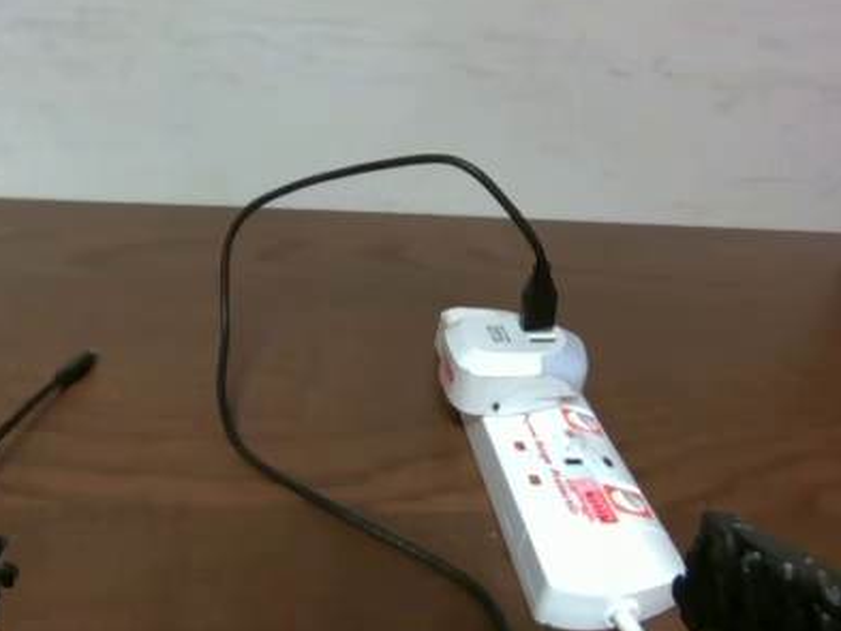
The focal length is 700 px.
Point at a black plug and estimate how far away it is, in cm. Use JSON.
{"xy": [540, 294], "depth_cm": 33.9}
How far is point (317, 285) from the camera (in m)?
0.49
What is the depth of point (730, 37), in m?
0.55
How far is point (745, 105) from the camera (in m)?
0.58
